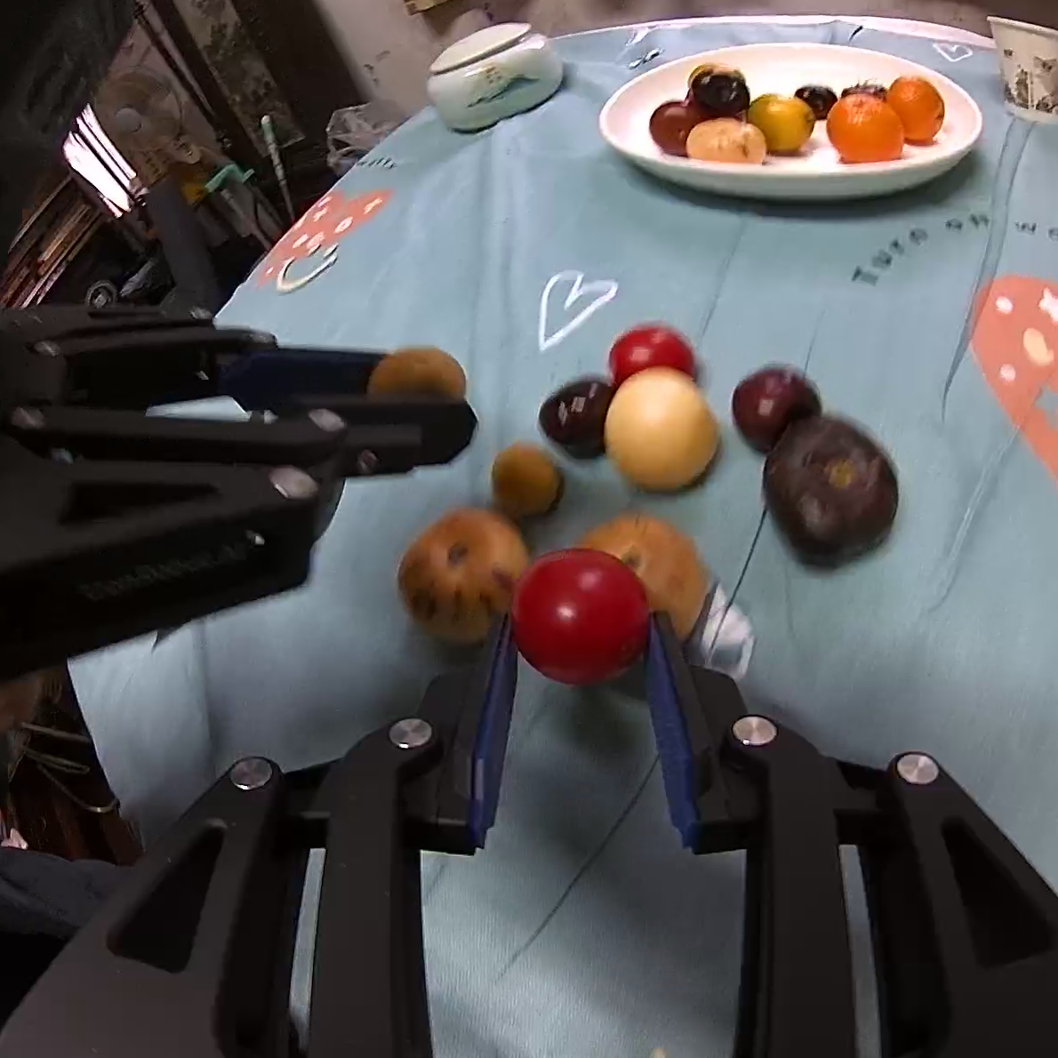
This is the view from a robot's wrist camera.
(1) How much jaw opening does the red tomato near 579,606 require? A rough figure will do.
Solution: Roughly 3 centimetres.
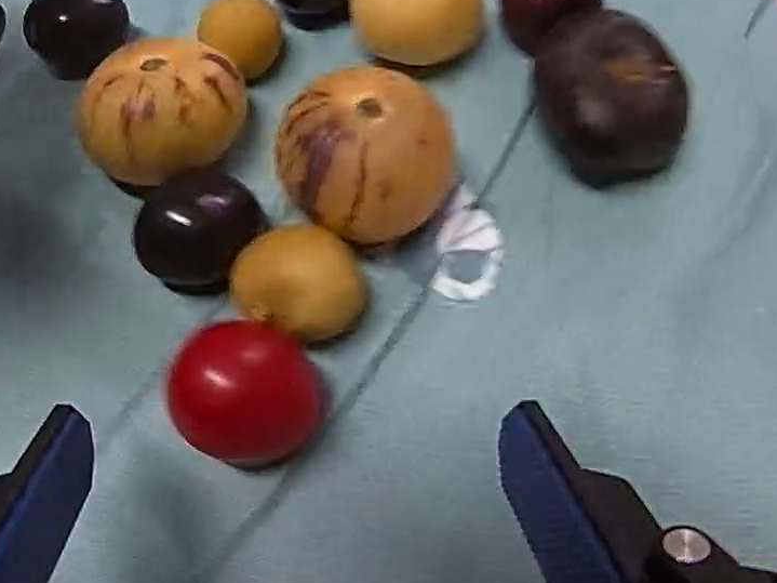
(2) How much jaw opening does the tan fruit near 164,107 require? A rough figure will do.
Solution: Roughly 4 centimetres.
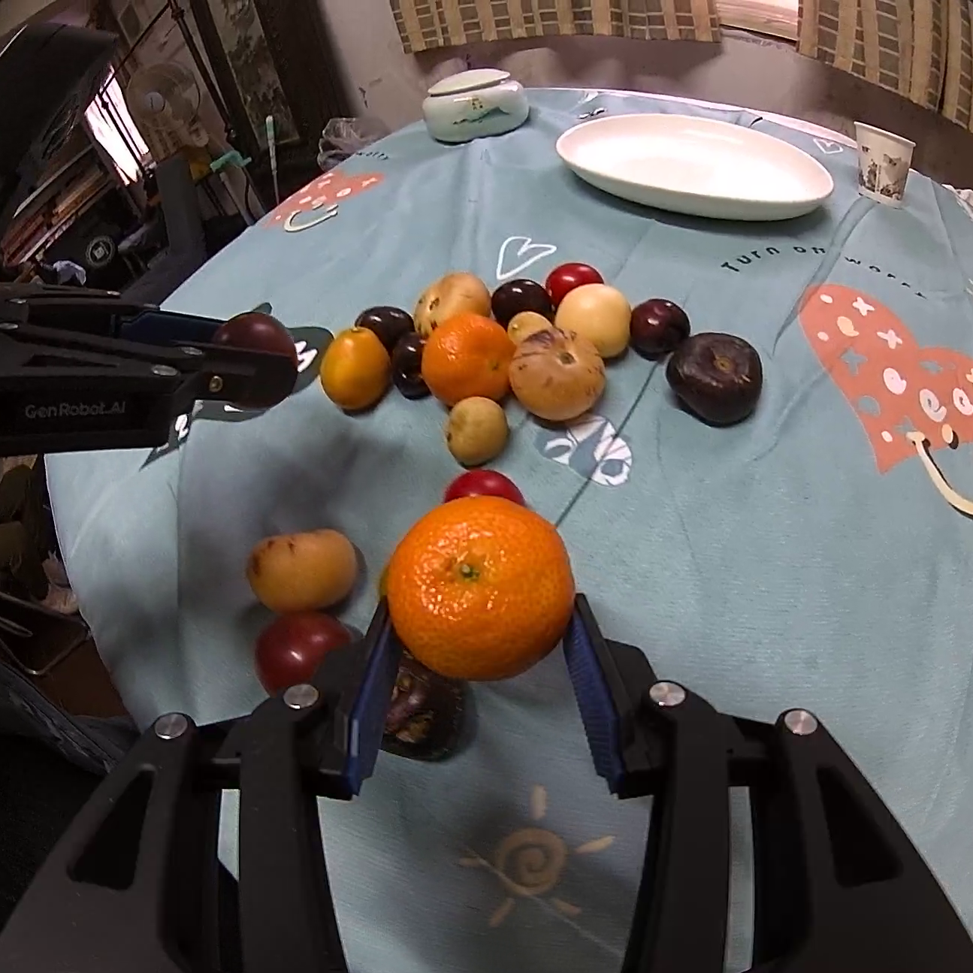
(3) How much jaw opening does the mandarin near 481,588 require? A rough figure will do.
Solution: Roughly 4 centimetres.
